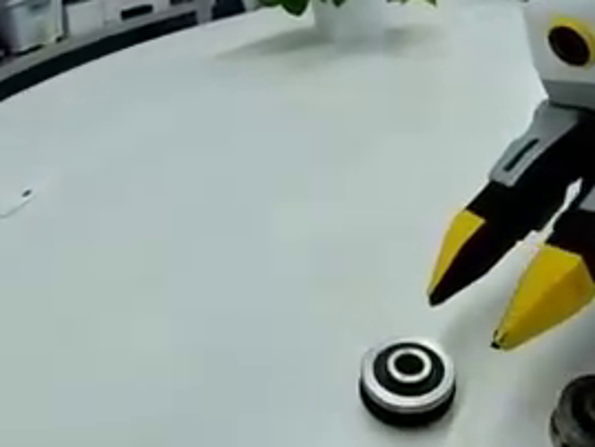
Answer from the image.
Is point 253,399 or is point 248,226 the farther one from the camera? Reply in plain English.
That's point 248,226.

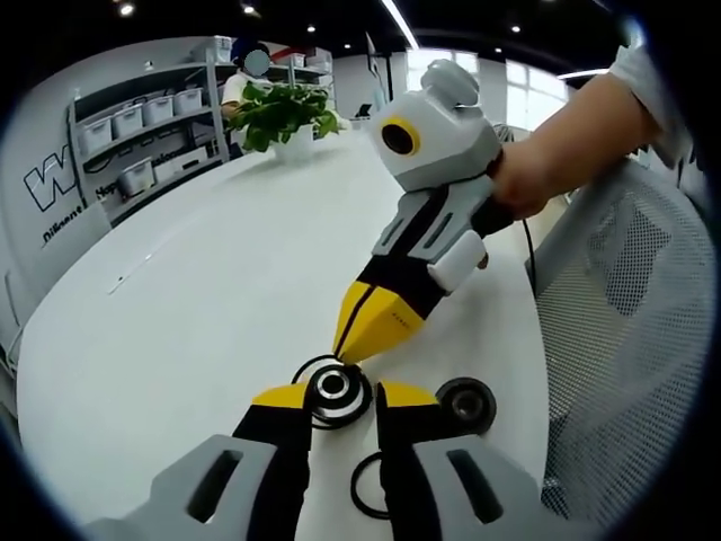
Is point 231,401 or is point 201,136 the farther one from the camera? Reply in plain English.
That's point 201,136.

